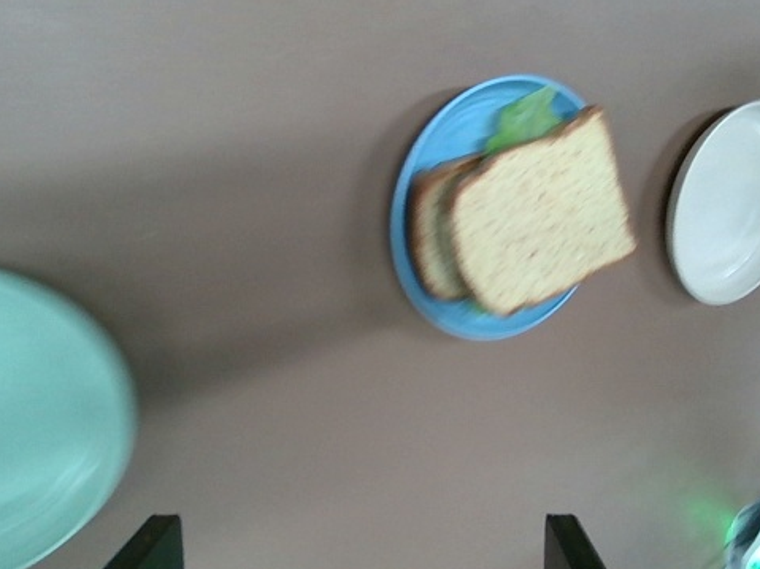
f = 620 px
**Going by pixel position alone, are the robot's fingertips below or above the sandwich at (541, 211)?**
below

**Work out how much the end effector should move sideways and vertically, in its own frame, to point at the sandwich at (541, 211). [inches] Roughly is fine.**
right 4 in, then up 4 in

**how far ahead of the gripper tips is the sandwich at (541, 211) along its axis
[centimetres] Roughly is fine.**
roughly 28 cm

